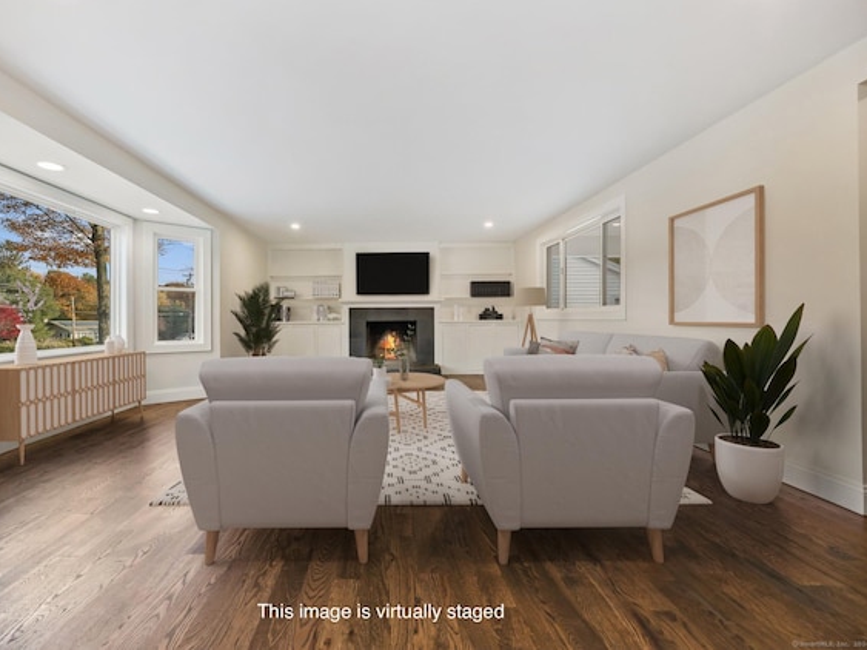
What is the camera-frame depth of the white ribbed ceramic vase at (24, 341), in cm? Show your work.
Edges: (25, 323), (25, 365)
Actual size across the view ≈ 32.4 cm
Size in the image = 365 − 323 = 42 px
Focal length ≈ 390 px
Depth = focal length × actual size / size in the image = 390 × 32.4 / 42 = 300.9 cm
